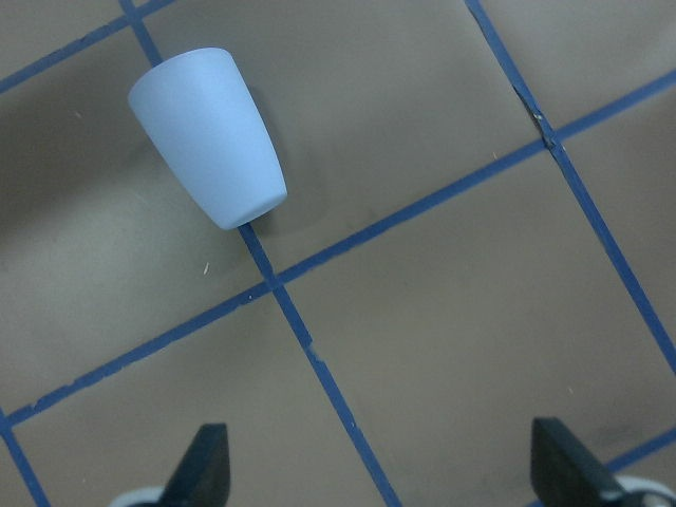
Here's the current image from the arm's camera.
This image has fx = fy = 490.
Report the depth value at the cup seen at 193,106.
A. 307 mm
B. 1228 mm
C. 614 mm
A.
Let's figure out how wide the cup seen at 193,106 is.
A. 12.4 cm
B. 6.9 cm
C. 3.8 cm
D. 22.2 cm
B.
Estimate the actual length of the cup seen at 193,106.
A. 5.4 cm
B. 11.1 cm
B.
